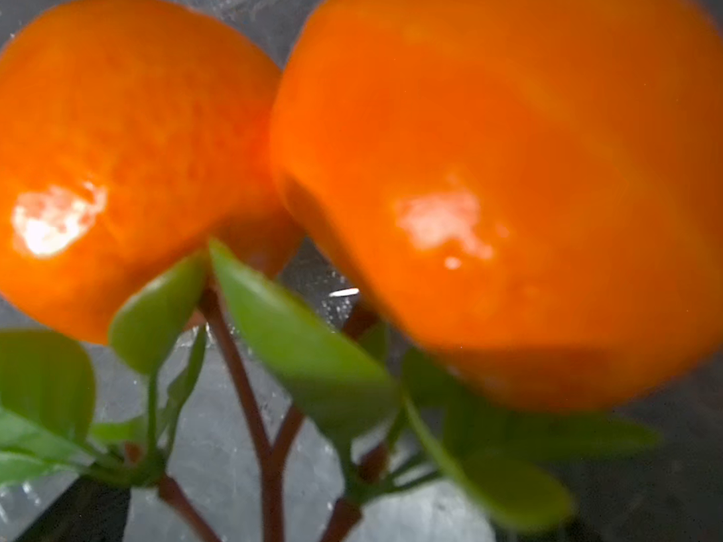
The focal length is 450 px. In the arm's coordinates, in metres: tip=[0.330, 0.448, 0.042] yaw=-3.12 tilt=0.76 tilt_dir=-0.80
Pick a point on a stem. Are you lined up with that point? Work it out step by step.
Stem: at (347, 513)
Spot straight below the gripper: (370, 435)
Error right in the image: about 0.011 m, ignoring height (the point only appears left of the landing spot because of the viewpoint)
Error up in the image: about 0.000 m
Image right, in the arm's axes = (cos(yaw), sin(yaw)) = (cos(-3.12), sin(-3.12)) = (-1.000, -0.022)
Image up, in the arm's axes = (-sin(yaw), cos(yaw)) = (0.022, -1.000)
Move = error right * image right + error up * image up = 0.011 * (-1.000, -0.022) + 0.000 * (0.022, -1.000) = (-0.011, 0.000) m
Goal = tip + move = (0.330, 0.448) + (-0.011, 0.000) = (0.319, 0.448) m
Distance to move = sqrt((-0.011)^2 + 0.000^2) = 0.011 m
Lined up (within 0.02 m)? 0.011 < 0.02, so yes
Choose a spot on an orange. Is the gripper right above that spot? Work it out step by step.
Orange: at (524, 148)
Spot straight below the gripper: (370, 435)
Error right in the image: about 0.044 m
Error up in the image: about 0.057 m
Image right, in the arm's axes = (cos(yaw), sin(yaw)) = (cos(-3.12), sin(-3.12)) = (-1.000, -0.022)
Image up, in the arm's axes = (-sin(yaw), cos(yaw)) = (0.022, -1.000)
Move = error right * image right + error up * image up = 0.044 * (-1.000, -0.022) + 0.057 * (0.022, -1.000) = (-0.043, -0.058) m
Goal = tip + move = (0.330, 0.448) + (-0.043, -0.058) = (0.287, 0.390) m
Distance to move = sqrt((-0.043)^2 + (-0.058)^2) = 0.072 m
Lined up (within 0.02 m)? 0.072 >= 0.02, so no
